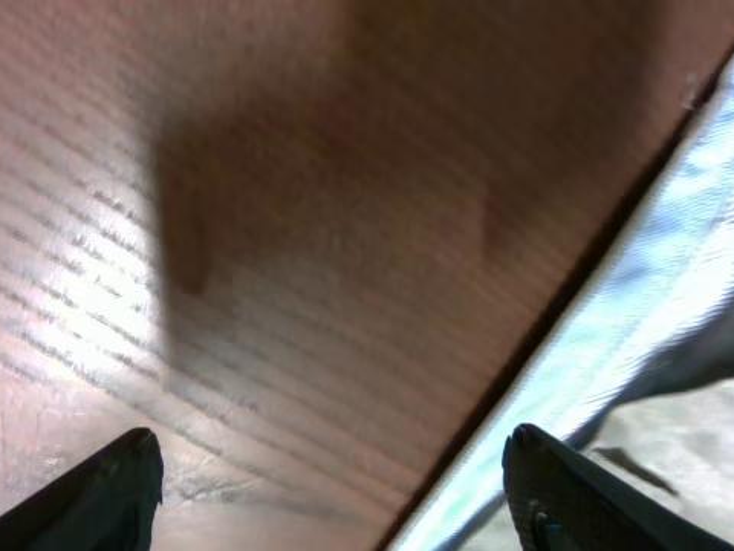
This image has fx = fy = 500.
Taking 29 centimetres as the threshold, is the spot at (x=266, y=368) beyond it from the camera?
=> no
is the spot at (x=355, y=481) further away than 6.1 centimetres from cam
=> yes
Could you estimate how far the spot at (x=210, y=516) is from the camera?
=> approx. 14.1 centimetres
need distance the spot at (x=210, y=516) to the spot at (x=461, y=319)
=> approx. 9.2 centimetres
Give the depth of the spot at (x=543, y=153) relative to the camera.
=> approx. 12.6 centimetres
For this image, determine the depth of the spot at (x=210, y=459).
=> approx. 13.4 centimetres
